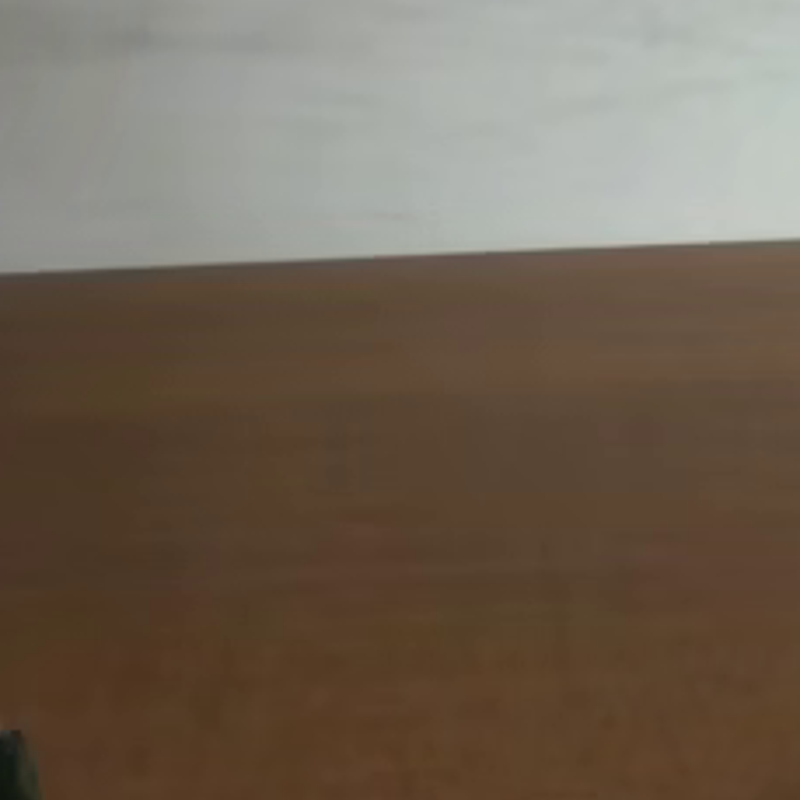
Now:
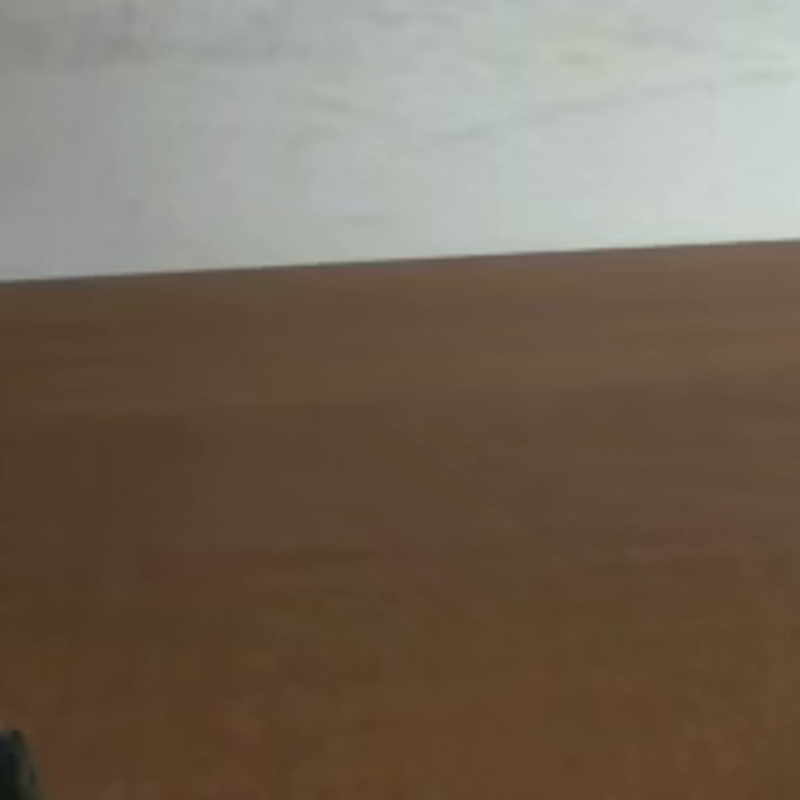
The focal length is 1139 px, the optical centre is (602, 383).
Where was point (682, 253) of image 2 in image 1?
[695, 251]
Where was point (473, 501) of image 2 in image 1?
[484, 498]
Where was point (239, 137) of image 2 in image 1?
[252, 132]
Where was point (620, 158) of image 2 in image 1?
[633, 156]
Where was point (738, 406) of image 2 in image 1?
[750, 406]
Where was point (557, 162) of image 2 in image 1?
[570, 159]
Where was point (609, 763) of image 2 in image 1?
[619, 762]
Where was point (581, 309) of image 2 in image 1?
[593, 306]
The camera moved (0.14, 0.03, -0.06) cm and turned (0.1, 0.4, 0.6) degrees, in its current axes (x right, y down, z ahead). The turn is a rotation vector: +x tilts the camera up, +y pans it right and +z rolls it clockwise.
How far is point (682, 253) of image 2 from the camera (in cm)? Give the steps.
In image 1: (695, 251)
Lens distortion: small
Corrected for the turn = (695, 251) rotated by (-0.1, -0.4, -0.6) degrees = (686, 252)
Shift in x = 686 - 682 = 4 px, too small to triangulate
Depth by eye ~ 62.8 cm
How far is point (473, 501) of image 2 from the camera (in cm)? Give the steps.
In image 1: (484, 498)
Lens distortion: small
Corrected for the turn = (484, 498) rotated by (-0.1, -0.4, -0.6) degrees = (477, 501)
Shift in x = 477 - 473 = 4 px, too small to triangulate
Depth by eye ~ 42.6 cm
